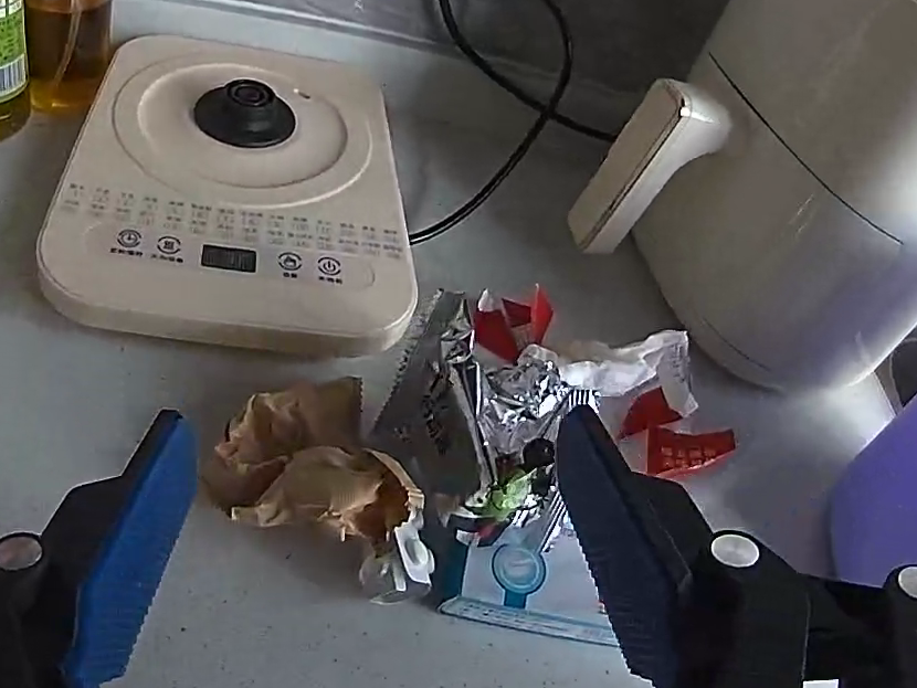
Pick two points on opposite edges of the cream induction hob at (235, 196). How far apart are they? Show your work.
Actual size ≈ 17.0 cm
Opposite edges: (61, 173), (404, 219)
Size in the image = √((404 - 61)² + (219 - 173)²) = 346 px
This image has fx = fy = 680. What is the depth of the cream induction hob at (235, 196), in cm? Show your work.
Depth = focal length × actual size / size in the image = 680 × 17.0 / 346 = 33.4 cm
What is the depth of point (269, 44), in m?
0.427
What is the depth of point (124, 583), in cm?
7.8
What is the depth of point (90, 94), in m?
0.376
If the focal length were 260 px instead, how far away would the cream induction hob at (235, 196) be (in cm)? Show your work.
Depth = focal length × actual size / size in the image = 260 × 17.0 / 346 = 12.8 cm
